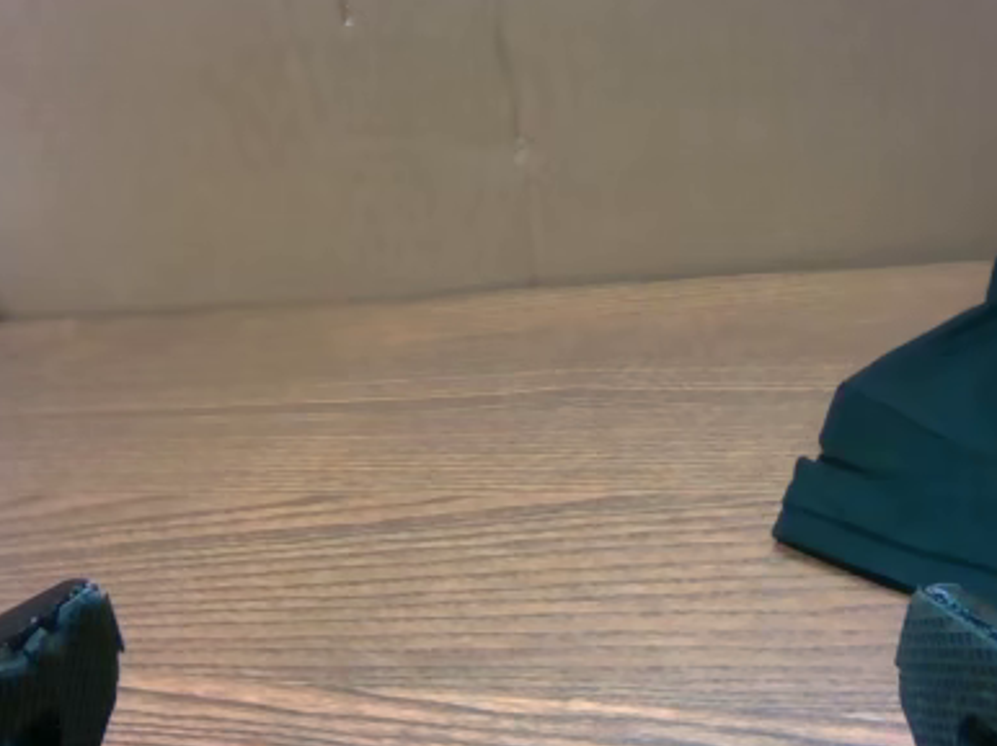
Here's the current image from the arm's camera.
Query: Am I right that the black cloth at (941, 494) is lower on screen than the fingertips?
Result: no
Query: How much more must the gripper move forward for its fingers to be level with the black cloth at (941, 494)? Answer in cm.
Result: 22.7
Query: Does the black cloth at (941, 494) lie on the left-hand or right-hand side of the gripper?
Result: right
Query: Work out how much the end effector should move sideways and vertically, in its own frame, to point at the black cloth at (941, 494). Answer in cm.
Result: 18.7 right, 14.7 down
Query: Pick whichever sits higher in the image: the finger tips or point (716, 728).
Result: the finger tips
